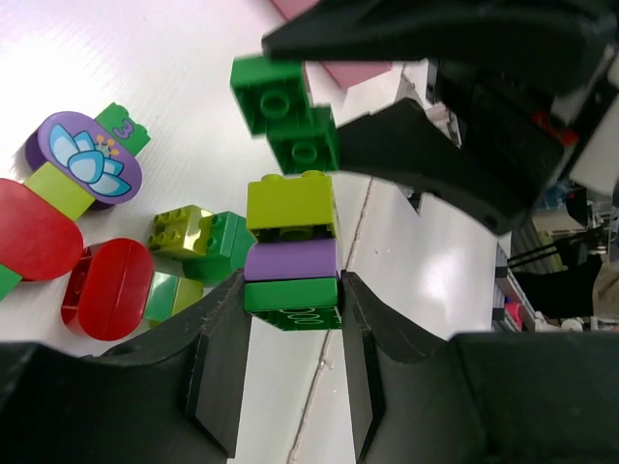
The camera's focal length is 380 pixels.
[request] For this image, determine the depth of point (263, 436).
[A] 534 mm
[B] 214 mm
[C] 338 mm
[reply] C
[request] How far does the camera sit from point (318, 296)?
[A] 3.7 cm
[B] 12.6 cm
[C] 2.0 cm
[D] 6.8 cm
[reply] B
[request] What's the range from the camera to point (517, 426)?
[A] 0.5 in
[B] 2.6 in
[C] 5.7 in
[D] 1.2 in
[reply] D
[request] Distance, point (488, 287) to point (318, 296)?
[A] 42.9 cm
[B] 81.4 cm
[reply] B
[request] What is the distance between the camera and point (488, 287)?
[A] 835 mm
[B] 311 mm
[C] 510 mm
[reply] A
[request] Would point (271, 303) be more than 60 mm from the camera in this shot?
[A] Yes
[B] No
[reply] A
